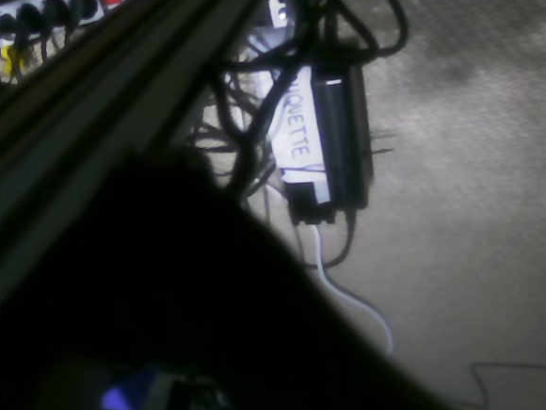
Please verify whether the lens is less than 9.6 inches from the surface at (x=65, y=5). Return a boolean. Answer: false
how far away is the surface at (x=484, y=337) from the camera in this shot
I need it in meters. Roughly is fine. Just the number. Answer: 0.83
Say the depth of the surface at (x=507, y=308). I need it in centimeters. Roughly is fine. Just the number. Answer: 80
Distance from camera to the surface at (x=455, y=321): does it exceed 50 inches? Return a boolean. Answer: false
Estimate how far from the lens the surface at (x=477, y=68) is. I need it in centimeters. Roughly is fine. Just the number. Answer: 62
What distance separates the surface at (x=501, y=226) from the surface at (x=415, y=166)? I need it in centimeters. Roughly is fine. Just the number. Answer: 14
